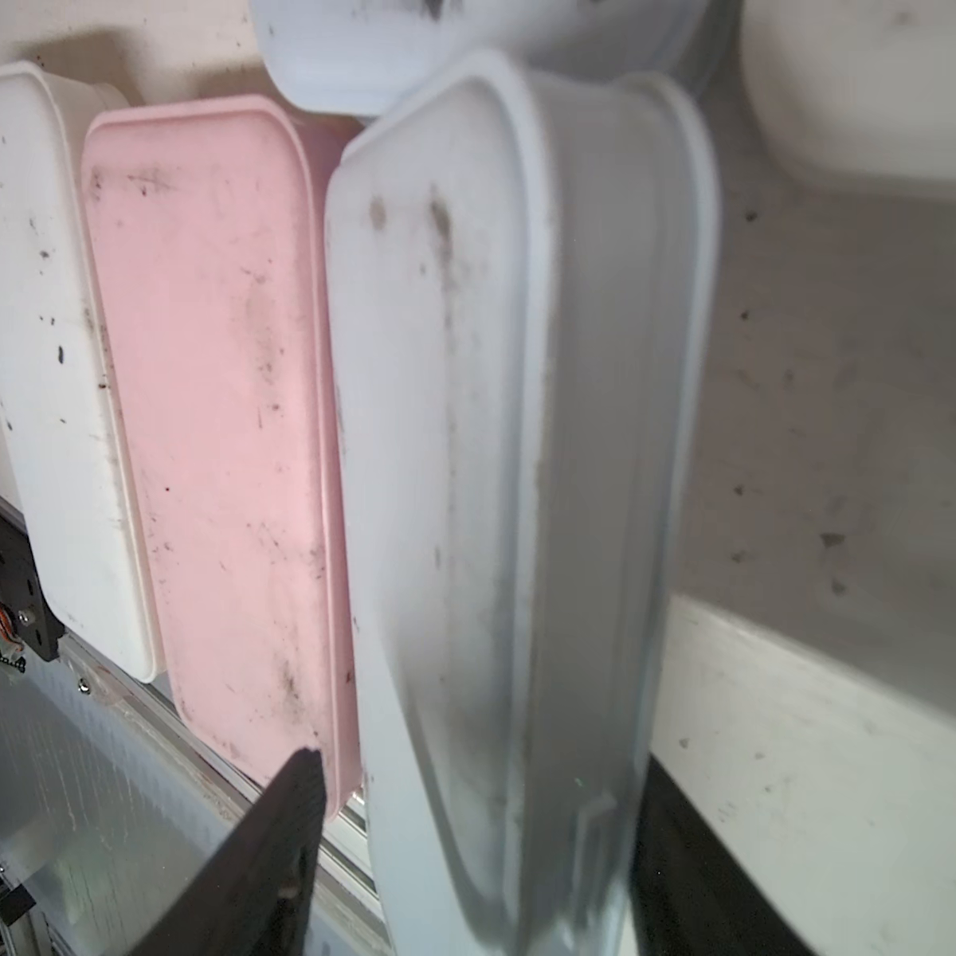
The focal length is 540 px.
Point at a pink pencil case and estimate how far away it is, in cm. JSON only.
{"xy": [201, 177], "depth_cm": 12.4}
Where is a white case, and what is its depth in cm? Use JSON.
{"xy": [9, 114], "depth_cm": 15.5}
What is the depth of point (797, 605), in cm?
11.3
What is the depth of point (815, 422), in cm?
10.2
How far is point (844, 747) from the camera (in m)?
0.115
